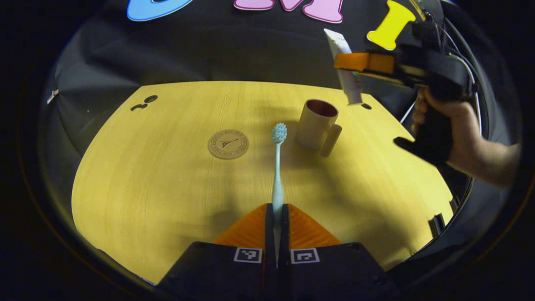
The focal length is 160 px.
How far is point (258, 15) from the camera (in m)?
0.357
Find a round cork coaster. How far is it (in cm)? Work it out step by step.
Pixel: (229, 141)
Edge pixels: (208, 144), (248, 144)
Size in the image = 248 - 208 = 40 px
Real size: about 9.0 cm
Distance = focal length * real size / size in the image = 160 * 9.0 / 40 = 36.0 cm
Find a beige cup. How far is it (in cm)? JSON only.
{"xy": [318, 130], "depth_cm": 32.8}
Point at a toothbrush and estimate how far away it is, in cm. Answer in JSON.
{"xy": [280, 128], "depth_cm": 17.9}
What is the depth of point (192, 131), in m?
0.352
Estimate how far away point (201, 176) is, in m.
0.268
